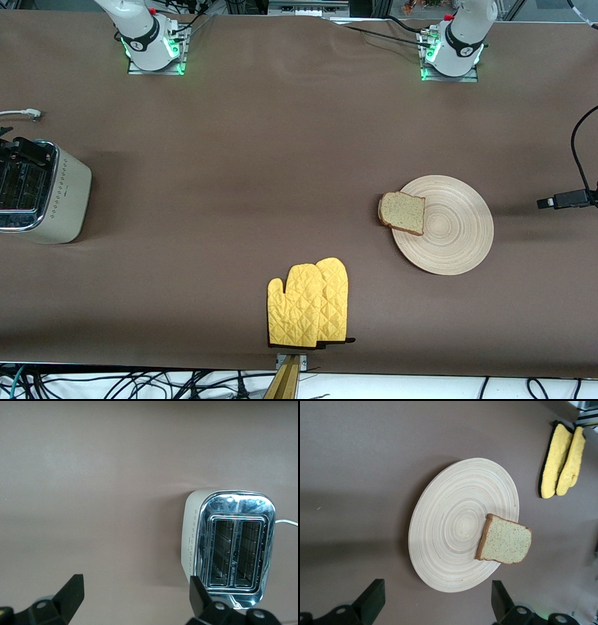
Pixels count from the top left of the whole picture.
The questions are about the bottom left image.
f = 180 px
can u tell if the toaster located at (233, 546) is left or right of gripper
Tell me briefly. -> Going by the photo, right.
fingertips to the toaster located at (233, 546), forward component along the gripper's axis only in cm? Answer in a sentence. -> The toaster located at (233, 546) is 19.1 centimeters ahead.
